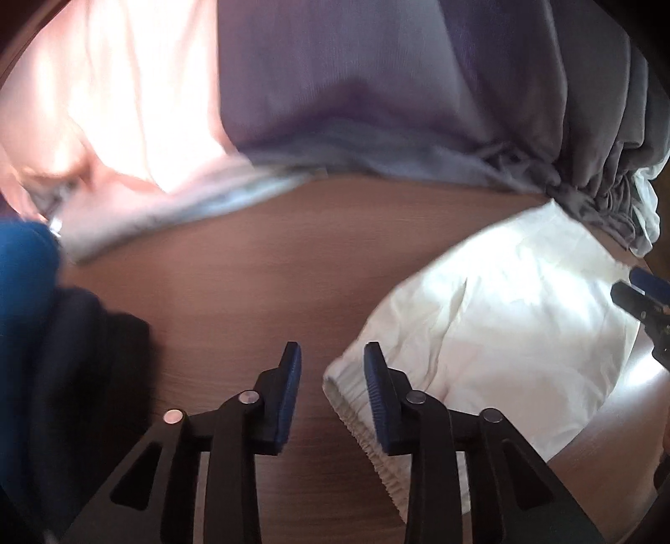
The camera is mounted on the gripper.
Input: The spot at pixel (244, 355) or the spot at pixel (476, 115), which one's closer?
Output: The spot at pixel (244, 355) is closer to the camera.
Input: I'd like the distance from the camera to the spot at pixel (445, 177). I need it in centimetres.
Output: Close to 30.5 cm.
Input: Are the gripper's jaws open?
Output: Yes, they're apart.
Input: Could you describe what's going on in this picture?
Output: A black two-jawed gripper is held open over a brown wood-look surface, with one jaw over a piece of white fabric that has a gathered edge. More cloth lies around it, including grey and pale pinkish fabric along the top and dark and blue fabric on the left. Part of another dark device shows at the right edge.
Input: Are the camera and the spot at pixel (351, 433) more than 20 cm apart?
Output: No
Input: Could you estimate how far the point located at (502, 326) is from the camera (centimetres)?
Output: The depth is 16.4 cm.
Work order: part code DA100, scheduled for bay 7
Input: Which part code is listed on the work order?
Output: The part code listed is DA100.
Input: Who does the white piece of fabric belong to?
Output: I can't tell from the photo who owns it.
